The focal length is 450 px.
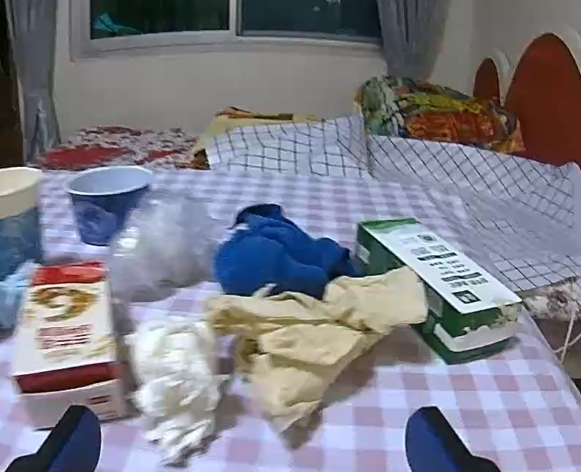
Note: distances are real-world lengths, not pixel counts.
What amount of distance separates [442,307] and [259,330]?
113mm

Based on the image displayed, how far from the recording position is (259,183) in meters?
0.53

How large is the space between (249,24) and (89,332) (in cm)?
229.5

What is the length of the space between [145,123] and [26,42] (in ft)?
2.70

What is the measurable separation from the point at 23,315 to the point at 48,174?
421mm

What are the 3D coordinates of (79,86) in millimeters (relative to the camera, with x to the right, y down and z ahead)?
(-1127, -853, 2186)

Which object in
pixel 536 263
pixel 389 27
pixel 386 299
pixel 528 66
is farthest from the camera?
pixel 389 27

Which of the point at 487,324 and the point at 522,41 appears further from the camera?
the point at 522,41

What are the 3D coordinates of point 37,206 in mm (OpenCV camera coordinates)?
(-172, -25, 275)

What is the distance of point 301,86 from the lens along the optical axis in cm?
225.7

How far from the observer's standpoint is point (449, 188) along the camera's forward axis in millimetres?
1395

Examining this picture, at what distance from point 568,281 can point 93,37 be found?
2.43 m

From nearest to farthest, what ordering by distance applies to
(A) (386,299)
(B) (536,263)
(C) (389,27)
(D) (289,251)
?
(A) (386,299), (D) (289,251), (B) (536,263), (C) (389,27)

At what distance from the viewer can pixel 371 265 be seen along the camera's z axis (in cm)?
32.5

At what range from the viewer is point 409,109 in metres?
1.62

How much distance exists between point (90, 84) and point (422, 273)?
239.8 centimetres

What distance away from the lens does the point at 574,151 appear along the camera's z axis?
3.890 feet

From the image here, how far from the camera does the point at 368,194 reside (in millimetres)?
523

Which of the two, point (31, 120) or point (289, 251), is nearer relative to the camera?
point (289, 251)

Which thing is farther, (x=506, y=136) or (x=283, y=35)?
(x=283, y=35)

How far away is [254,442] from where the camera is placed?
7.33 inches

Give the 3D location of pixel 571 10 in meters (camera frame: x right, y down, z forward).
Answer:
(0.965, -0.796, 1.180)

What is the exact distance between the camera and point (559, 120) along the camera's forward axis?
4.158 ft
